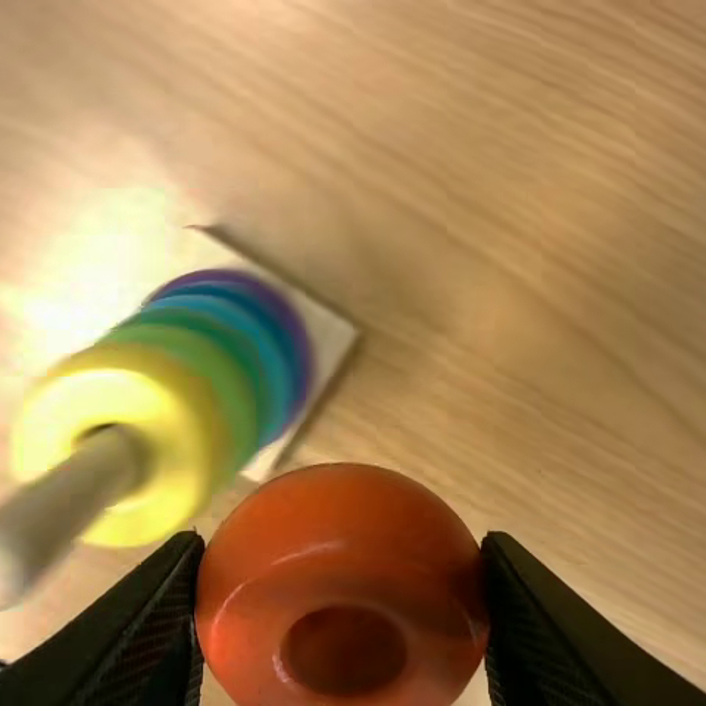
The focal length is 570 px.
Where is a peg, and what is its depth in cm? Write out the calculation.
Position in the image: (65, 506)
Edge pixels: (20, 488), (73, 543)
Size in the image = sqrt((73 - 20)^2 + (543 - 488)^2) = 76 px
Physical size ≈ 1.4 cm
Distance from the camera = focal length * physical size / size in the image = 570 * 1.4 / 76 = 10.5 cm
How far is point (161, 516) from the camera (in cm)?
13.3
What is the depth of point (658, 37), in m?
0.237
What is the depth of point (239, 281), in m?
0.222
